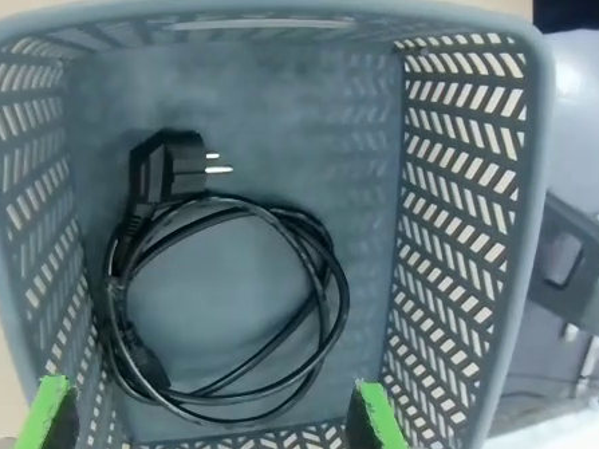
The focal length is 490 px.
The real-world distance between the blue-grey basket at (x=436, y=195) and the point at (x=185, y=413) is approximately 8.2 in.
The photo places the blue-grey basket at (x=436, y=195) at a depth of 10.7 in.
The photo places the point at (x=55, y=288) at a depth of 8.2 in.
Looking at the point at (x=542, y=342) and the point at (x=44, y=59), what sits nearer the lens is the point at (x=44, y=59).
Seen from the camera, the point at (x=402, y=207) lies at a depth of 12.1 in.
